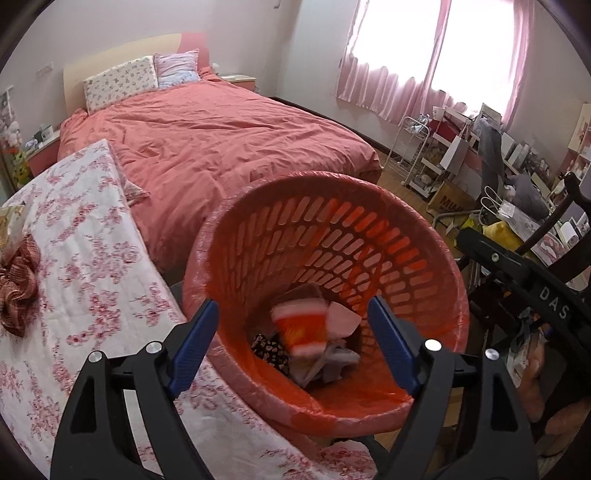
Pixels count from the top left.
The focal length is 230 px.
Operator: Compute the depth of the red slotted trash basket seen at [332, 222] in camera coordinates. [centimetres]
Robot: 32.1 cm
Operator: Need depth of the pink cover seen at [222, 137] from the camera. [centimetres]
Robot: 84.0 cm
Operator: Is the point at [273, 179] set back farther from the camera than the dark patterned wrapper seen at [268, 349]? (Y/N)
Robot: N
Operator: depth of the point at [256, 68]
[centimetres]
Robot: 223.1 cm
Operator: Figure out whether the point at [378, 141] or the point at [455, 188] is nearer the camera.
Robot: the point at [455, 188]
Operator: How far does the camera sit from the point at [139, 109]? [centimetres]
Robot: 105.6 cm
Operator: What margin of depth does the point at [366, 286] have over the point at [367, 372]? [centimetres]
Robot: 8.2 cm
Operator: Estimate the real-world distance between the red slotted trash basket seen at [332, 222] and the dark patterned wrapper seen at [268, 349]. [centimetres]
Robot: 21.5 cm
